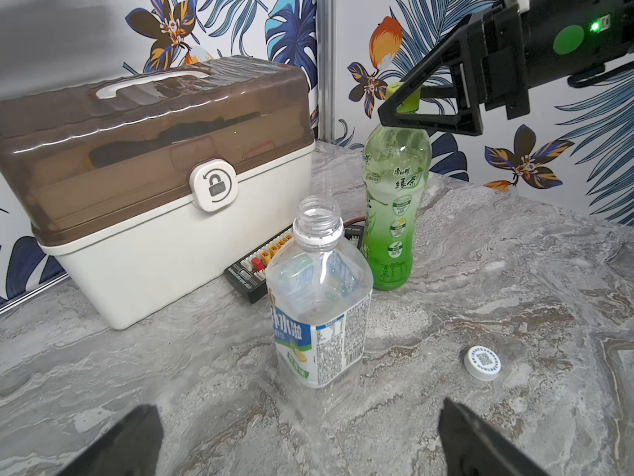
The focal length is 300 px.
**Question:** Along the approach direction, how far is the green bottle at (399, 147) past the fingertips, in cm? A rough figure will do. Return JSON.
**Answer:** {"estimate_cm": 23}

**Question:** how far left-right is the yellow-green cap at (411, 104) relative to the hand
Use cm. A rough figure will do. Return JSON. Positive means left.
**Answer:** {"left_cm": -10}

**Question:** how far are the fingertips from the white cap at (483, 360), in cm? A rough figure will do. Return JSON.
**Answer:** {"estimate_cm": 28}

**Question:** For the green bottle, what's the left/right correction for the gripper, in cm? A rough figure will do. Return JSON. Count left as positive.
**Answer:** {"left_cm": -9}

**Question:** How much higher or lower than the tool line is the green bottle, as seen by the wrist camera, in cm? A rough figure will do. Return JSON. Positive means down.
**Answer:** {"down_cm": -4}

**Question:** Robot, how far forward along the approach axis is the yellow-green cap at (411, 104) from your fingertips, in cm? A rough figure will do. Return JSON.
**Answer:** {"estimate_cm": 24}

